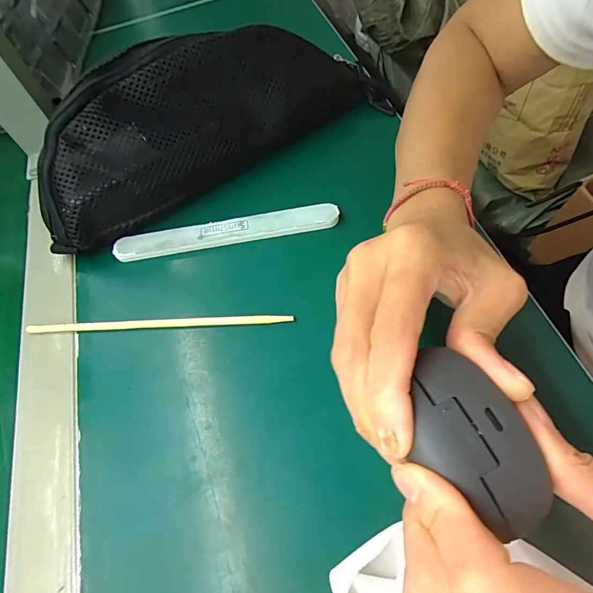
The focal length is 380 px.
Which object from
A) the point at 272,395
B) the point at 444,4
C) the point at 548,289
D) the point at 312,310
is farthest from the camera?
the point at 444,4

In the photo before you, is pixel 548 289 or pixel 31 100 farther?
pixel 548 289

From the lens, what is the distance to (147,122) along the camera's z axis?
27.5cm

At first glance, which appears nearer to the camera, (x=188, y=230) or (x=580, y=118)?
(x=188, y=230)

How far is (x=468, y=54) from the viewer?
0.930ft

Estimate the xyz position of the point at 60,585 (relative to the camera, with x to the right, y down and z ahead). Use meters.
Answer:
(-0.122, 0.150, 0.198)

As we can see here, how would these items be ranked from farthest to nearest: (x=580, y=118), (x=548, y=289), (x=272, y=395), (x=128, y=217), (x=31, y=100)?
(x=580, y=118), (x=548, y=289), (x=31, y=100), (x=128, y=217), (x=272, y=395)

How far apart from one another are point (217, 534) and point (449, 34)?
383 mm

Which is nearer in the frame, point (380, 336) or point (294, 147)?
point (380, 336)

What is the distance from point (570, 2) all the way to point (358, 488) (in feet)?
0.977

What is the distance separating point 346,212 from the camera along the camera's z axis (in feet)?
0.972

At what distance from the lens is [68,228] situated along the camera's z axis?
0.910 feet

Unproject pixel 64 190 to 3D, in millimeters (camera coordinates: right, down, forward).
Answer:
(-163, -74, 267)

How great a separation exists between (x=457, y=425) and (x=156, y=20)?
0.600 metres

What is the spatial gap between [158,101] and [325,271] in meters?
0.175

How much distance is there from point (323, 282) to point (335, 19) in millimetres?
1474

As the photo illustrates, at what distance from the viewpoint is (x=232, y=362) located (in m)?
0.249

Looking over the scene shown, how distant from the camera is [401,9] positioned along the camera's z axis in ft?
3.080

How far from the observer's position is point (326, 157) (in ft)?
1.067

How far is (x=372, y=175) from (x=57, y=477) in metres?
0.306

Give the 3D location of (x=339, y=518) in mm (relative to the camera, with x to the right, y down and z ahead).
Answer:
(23, 117, 201)

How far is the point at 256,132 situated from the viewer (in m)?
0.309

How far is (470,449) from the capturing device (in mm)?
132
